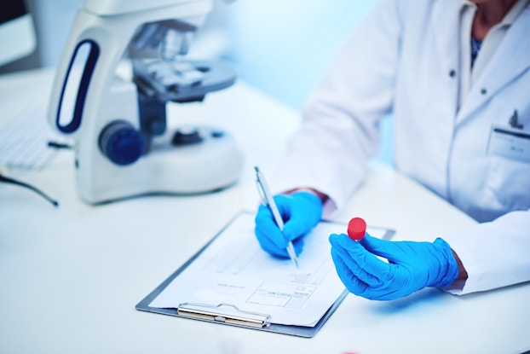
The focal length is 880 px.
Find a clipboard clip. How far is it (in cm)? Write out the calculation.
Location: (223, 315)
Opposite edges: (177, 308), (269, 321)
Size in pixels = √((269 − 177)² + (321 − 308)²) = 93 px
Physical size ≈ 10.9 cm
Depth = focal length × physical size ÷ size in pixels = 880 × 10.9 ÷ 93 = 103.1 cm
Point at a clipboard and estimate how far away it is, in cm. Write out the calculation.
Location: (233, 310)
Opposite edges: (138, 303), (337, 305)
Size in pixels = √((337 − 138)² + (305 − 303)²) = 199 px
Physical size ≈ 23.5 cm
Depth = focal length × physical size ÷ size in pixels = 880 × 23.5 ÷ 199 = 103.9 cm
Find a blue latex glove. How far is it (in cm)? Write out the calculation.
Location: (398, 268)
Opposite edges: (333, 261), (457, 269)
Size in pixels = √((457 − 333)² + (269 − 261)²) = 124 px
Physical size ≈ 14.8 cm
Depth = focal length × physical size ÷ size in pixels = 880 × 14.8 ÷ 124 = 105.0 cm
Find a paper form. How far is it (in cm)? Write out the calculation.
Location: (260, 276)
Opposite edges: (151, 302), (376, 235)
Size in pixels = √((376 − 151)² + (302 − 235)²) = 235 px
Physical size ≈ 29.7 cm
Depth = focal length × physical size ÷ size in pixels = 880 × 29.7 ÷ 235 = 111.2 cm
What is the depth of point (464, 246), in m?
1.117
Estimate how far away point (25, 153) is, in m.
1.516
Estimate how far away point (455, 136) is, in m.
1.369
